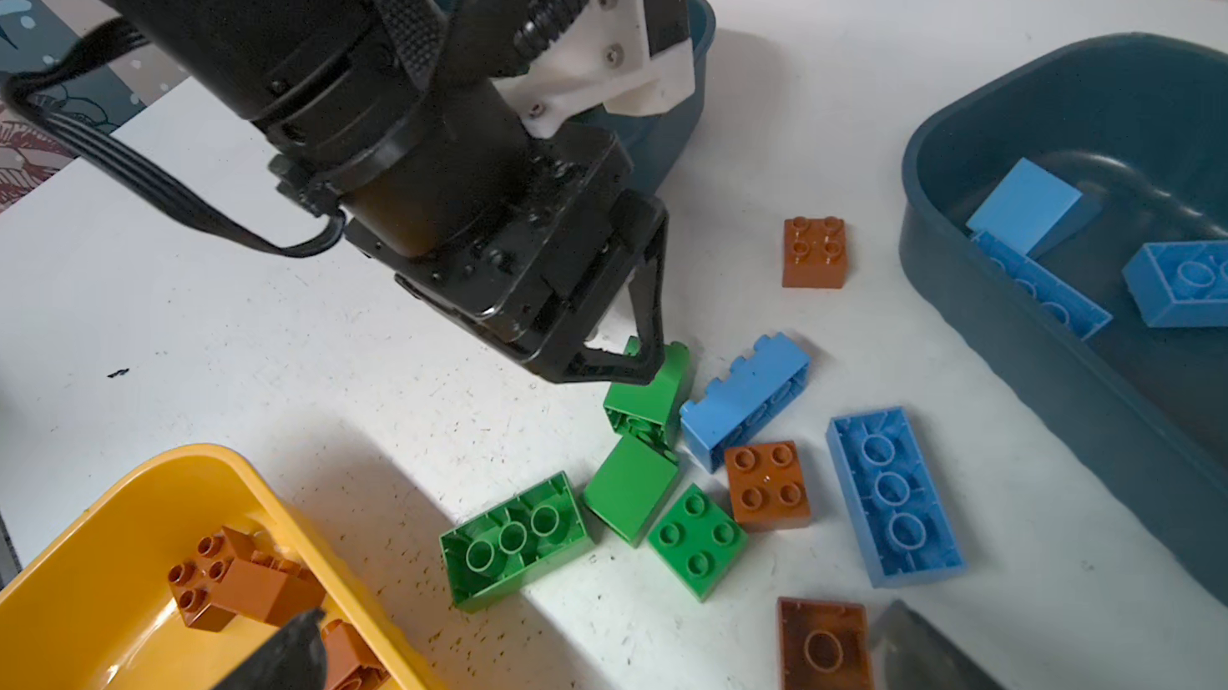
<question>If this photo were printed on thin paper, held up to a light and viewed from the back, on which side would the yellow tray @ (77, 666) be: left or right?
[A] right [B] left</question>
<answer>A</answer>
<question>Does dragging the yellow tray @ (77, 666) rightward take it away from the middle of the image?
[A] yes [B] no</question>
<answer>B</answer>
